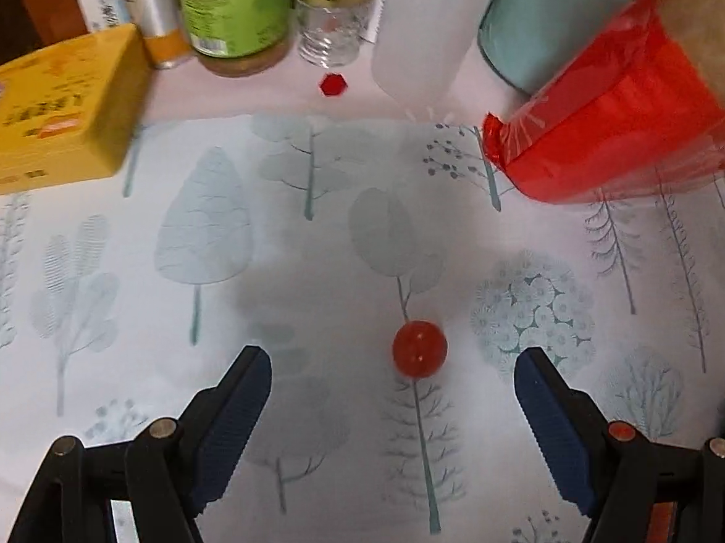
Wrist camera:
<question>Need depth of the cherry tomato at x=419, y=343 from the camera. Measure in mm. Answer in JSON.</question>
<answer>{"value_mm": 174}</answer>
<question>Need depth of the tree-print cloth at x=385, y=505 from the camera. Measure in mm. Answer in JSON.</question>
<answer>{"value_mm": 164}</answer>
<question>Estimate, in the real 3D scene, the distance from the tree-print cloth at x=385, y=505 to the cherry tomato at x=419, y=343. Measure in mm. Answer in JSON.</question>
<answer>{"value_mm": 89}</answer>
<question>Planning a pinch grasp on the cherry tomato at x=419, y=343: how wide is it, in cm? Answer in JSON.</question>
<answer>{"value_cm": 2.6}</answer>
